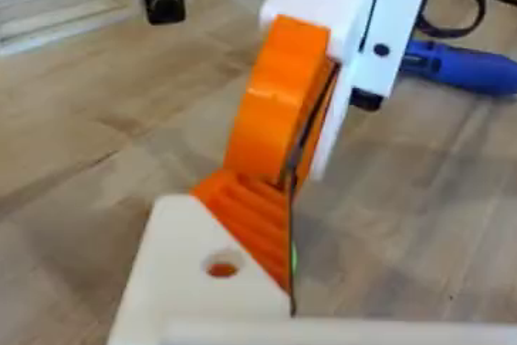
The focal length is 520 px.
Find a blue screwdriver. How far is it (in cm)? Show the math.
Pixel: (479, 71)
Edges: (467, 89), (475, 52)
Size in pixels = sqrt((475 - 467)**2 + (89 - 52)**2) = 38 px
Physical size ~ 4.4 cm
Depth = focal length * physical size / size in pixels = 520 * 4.4 / 38 = 60.2 cm
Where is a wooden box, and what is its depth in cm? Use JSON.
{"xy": [14, 3], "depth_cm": 53.4}
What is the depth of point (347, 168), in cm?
46.9
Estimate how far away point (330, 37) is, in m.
0.16
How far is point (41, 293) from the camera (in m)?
0.32
